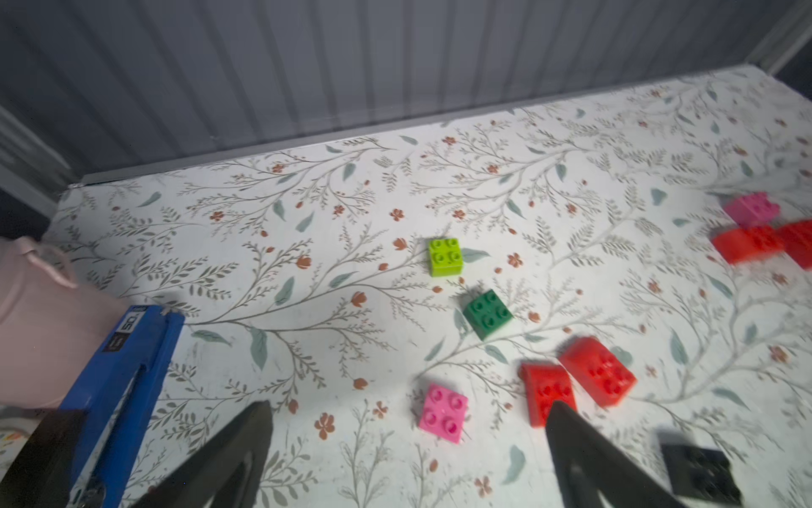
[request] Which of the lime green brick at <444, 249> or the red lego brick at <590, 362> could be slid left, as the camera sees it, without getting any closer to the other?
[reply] the lime green brick
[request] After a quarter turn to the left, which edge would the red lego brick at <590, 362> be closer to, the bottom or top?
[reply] top
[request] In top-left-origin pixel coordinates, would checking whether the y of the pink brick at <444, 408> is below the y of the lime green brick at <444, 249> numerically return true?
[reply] no
